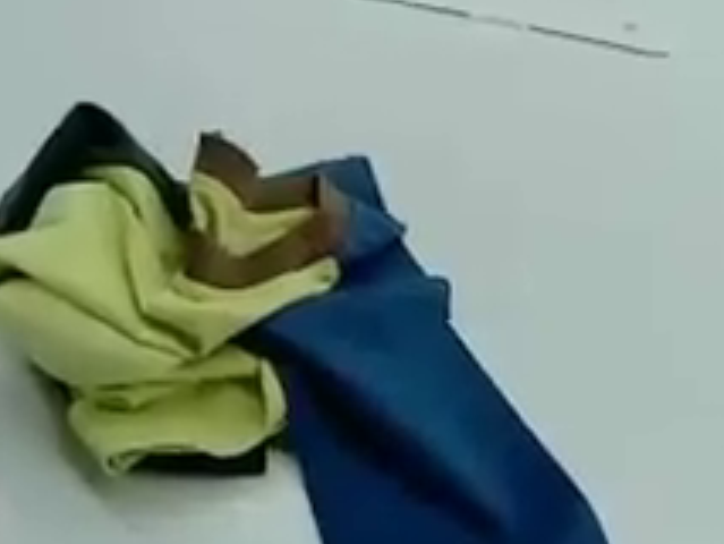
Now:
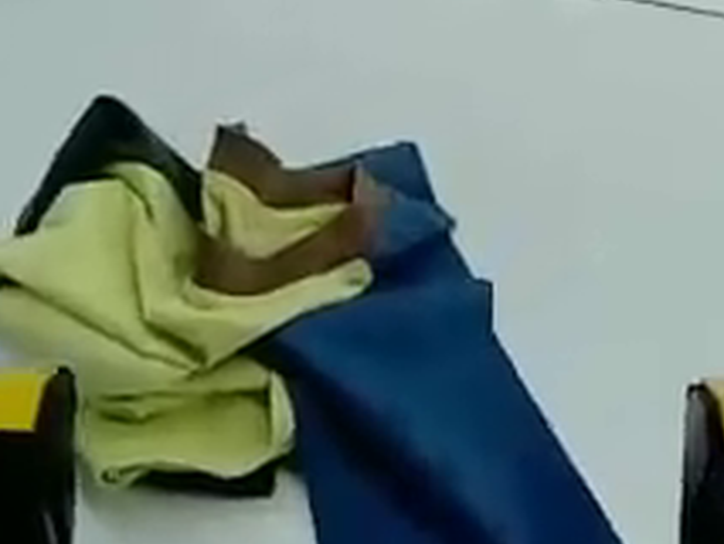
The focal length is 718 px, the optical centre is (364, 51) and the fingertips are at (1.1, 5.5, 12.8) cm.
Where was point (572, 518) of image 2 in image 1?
[541, 480]
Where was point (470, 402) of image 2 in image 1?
[442, 385]
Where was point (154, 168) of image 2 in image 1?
[139, 170]
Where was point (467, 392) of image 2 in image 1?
[438, 376]
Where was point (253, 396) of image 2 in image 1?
[241, 382]
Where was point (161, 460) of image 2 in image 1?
[160, 443]
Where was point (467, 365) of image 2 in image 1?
[433, 352]
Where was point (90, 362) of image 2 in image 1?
[84, 351]
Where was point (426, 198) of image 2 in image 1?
[379, 206]
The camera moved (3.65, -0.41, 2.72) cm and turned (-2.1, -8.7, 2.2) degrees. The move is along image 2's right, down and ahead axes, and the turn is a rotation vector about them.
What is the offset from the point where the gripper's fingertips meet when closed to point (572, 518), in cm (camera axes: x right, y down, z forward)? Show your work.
In image 1: (541, 480)
Lens distortion: large, but it has little effect on this depth
Corrected for the turn = (541, 480) rotated by (2.1, 8.7, -2.2) degrees = (674, 457)
Parallax in x = 674 − 572 = 102 px
Pixels from centre = 674 − 364 = 310 px
Depth = (focal length × move right − pixels from centre × move ahead) / parallax = (718 × 3.65 − 310 × 2.72) / 102 = (2620.7 − 843.2) / 102 = 1777.5 / 102 = 17.4 cm
Right of the camera ≈ 6.2 cm
Down from the camera ≈ 13.8 cm
Offset = (right, down, depth) − fingertips = (6.2, 13.8, 17.4) − (1.1, 5.5, 12.8) = (5.1, 8.3, 4.6) cm
Between the fingers? no
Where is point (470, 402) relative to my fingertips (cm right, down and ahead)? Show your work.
In image 1: (442, 385)
Lens distortion: large, but it has little effect on this depth
Corrected for the turn = (442, 385) rotated by (2.1, 8.7, -2.2) degrees = (565, 357)
Parallax in x = 565 − 470 = 95 px
Pixels from centre = 565 − 364 = 201 px
Depth = (focal length × move right − pixels from centre × move ahead) / parallax = (718 × 3.65 − 201 × 2.72) / 95 = (2620.7 − 546.72) / 95 = 2073.98 / 95 = 21.8 cm
Right of the camera ≈ 3.6 cm
Down from the camera ≈ 11.7 cm
Offset = (right, down, depth) − fingertips = (3.6, 11.7, 21.8) − (1.1, 5.5, 12.8) = (2.5, 6.2, 9.0) cm
Between the fingers? no
